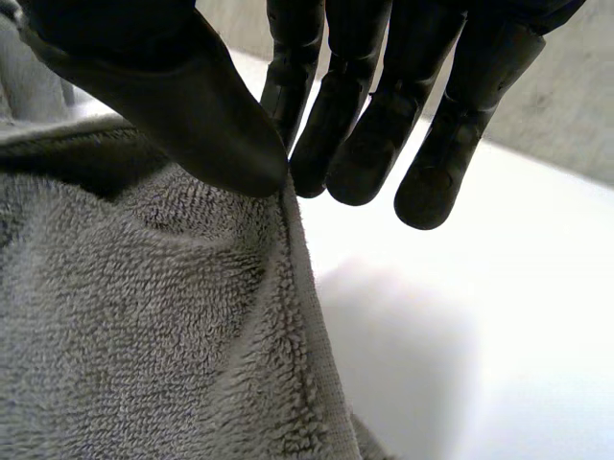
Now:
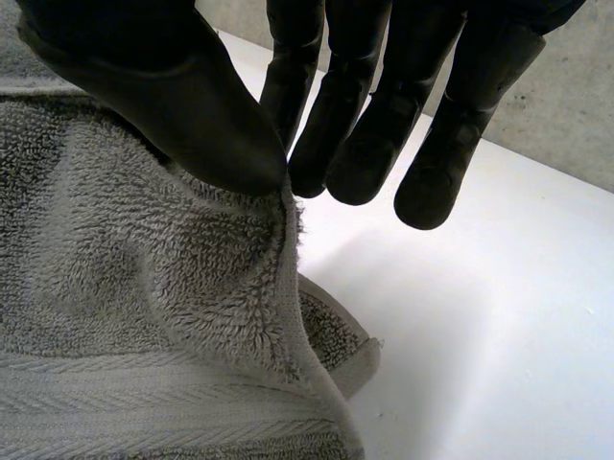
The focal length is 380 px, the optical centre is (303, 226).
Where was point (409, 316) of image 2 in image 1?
[432, 401]
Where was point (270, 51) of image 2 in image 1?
[265, 62]
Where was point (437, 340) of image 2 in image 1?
[471, 435]
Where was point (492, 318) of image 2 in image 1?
[536, 394]
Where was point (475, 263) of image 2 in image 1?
[507, 313]
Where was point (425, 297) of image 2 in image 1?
[451, 369]
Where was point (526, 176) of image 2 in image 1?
[550, 188]
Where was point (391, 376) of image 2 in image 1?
out of view
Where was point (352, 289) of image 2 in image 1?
[361, 366]
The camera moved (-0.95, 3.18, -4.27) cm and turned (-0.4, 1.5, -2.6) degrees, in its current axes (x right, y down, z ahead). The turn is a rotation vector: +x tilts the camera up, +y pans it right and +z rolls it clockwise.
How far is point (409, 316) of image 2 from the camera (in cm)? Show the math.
Match in image 1: (432, 401)
Lens distortion: small
Without the rotation = (432, 401) rotated by (0.4, -1.5, 2.6) degrees = (413, 402)
Shift in y = 402 − 316 = 86 px
Pixels from centre = 402 − 226 = 176 px
Depth = (focal length × move down − pixels from centre × move ahead) / shift = (380 × 3.18 − 176 × (-4.27)) / 86 = (1208.4 − (-751.52)) / 86 = 1959.92 / 86 = 22.8 cm
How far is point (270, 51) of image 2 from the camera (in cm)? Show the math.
Match in image 1: (265, 62)
Lens distortion: small
Without the rotation = (265, 62) rotated by (0.4, -1.5, 2.6) degrees = (262, 57)
Shift in x = 262 − 270 = -8 px, too small to triangulate
Depth ≈ 81.3 cm
